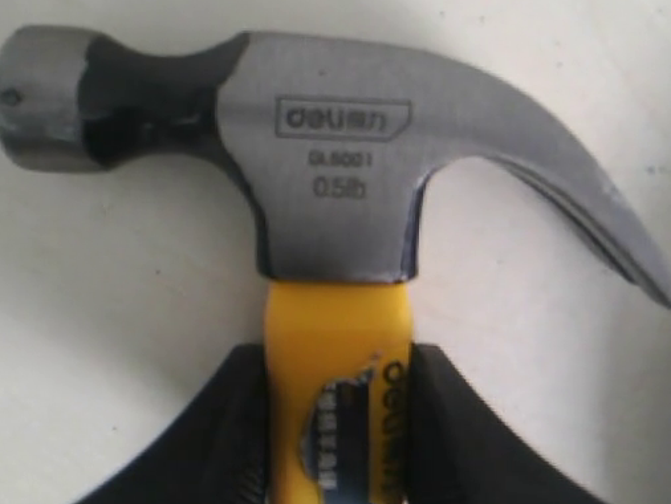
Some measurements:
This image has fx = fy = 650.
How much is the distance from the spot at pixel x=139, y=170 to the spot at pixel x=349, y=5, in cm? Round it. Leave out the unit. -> 5
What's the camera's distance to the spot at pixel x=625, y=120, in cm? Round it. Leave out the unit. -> 11
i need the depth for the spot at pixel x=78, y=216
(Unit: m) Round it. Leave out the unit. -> 0.12
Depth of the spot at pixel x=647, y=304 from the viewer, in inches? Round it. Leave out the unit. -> 5
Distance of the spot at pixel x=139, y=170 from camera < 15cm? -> Yes.
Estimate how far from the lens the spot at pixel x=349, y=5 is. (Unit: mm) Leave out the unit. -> 109
